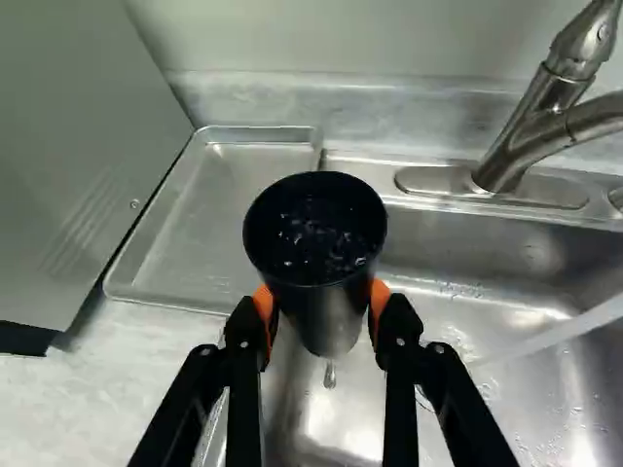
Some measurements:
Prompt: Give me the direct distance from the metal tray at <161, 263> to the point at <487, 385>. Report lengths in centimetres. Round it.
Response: 56

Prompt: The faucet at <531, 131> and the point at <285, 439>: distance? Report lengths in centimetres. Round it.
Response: 52

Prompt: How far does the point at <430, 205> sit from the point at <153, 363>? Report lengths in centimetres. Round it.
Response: 40

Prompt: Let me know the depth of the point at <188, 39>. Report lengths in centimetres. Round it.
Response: 34

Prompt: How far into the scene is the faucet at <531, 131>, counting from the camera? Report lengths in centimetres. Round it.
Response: 23

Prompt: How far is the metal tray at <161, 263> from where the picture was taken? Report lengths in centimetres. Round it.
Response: 32

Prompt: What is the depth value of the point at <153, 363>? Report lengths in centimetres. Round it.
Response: 26

